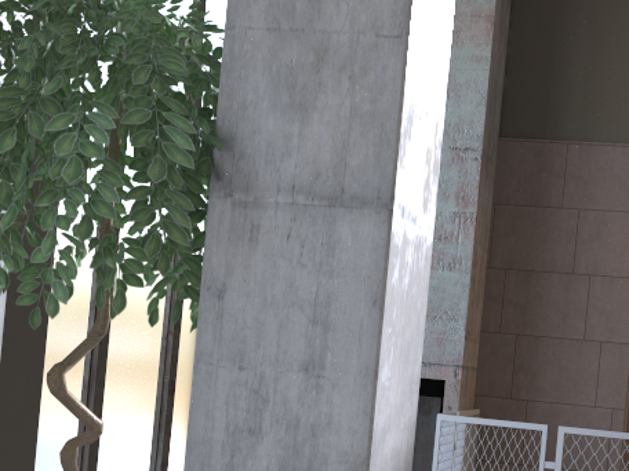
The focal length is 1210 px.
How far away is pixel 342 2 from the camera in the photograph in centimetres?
261

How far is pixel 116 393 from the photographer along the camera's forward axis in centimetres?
651

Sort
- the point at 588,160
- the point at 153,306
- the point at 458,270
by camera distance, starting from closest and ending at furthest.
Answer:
1. the point at 153,306
2. the point at 458,270
3. the point at 588,160

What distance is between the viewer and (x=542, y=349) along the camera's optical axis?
30.3ft

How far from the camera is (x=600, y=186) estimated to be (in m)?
9.28

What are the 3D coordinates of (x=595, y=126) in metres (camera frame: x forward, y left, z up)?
(9.37, -2.16, 0.84)

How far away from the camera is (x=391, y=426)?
266 centimetres

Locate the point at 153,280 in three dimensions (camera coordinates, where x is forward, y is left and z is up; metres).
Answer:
(3.25, 0.43, -0.12)

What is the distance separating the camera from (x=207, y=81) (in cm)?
286

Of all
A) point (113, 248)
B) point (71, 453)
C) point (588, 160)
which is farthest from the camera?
point (588, 160)

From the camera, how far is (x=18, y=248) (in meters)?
2.63

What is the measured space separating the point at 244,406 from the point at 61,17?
1.03 metres

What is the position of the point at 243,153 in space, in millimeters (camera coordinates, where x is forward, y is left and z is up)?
(2627, 151, 172)

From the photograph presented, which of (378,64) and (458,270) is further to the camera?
(458,270)

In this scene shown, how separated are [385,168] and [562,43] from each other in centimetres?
731

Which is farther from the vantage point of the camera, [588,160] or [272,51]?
[588,160]

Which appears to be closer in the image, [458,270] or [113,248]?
[113,248]

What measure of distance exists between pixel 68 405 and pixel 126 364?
3791 mm

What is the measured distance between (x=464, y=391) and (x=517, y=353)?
2.43ft

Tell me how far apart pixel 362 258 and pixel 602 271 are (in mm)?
6988

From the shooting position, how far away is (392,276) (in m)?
2.57

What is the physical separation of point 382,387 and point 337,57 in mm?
704

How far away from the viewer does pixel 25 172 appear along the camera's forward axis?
105 inches
